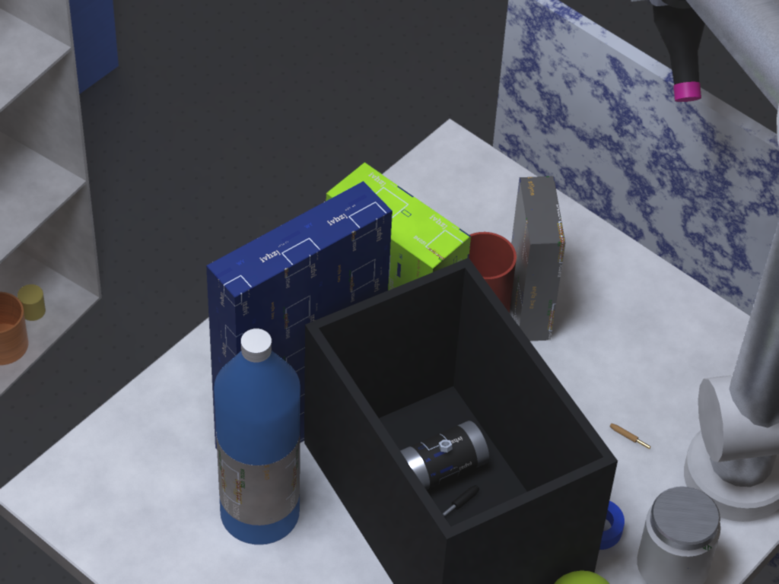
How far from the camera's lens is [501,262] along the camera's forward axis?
2550 millimetres

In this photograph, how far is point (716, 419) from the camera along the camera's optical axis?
91.09 inches

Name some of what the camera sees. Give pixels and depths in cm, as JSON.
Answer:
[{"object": "plug", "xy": [628, 435], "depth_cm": 246.2}, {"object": "box", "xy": [537, 256], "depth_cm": 242.7}]

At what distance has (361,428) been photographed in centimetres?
223.3

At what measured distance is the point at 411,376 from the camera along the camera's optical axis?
96.06 inches

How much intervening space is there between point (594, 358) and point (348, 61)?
1463mm

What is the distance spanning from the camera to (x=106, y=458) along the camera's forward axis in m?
2.426

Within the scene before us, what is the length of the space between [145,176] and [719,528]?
1656 millimetres

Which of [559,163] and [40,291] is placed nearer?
[559,163]

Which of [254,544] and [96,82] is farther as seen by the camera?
[96,82]

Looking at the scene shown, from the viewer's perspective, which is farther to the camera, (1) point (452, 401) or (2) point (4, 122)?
(2) point (4, 122)

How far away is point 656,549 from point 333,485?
370 mm

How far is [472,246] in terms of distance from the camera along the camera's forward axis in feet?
8.322

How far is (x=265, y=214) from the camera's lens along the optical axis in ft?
11.960

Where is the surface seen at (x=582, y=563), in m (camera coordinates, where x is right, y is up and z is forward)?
(0.207, -0.291, 2.317)

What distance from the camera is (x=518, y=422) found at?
2360 mm

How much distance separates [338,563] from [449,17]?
1.804m

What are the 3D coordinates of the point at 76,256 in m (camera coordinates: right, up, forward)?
(-0.503, 0.057, 3.469)
